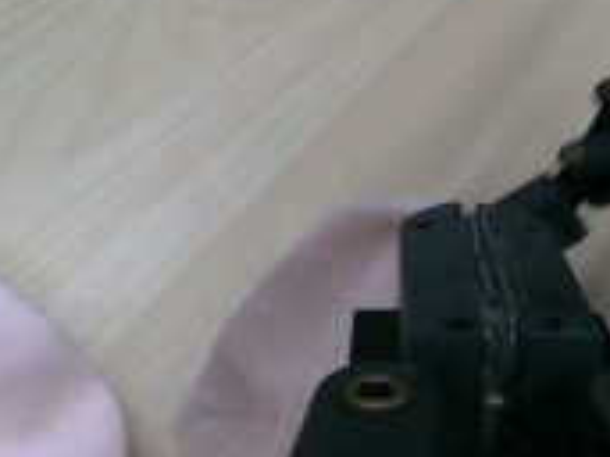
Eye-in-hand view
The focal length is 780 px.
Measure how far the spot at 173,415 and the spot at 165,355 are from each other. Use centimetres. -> about 1.8 centimetres
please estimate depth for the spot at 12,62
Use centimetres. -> about 27.4 centimetres
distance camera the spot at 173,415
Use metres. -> about 0.216 metres
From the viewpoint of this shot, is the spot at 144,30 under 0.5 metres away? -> yes
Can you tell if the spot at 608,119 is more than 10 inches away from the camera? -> no
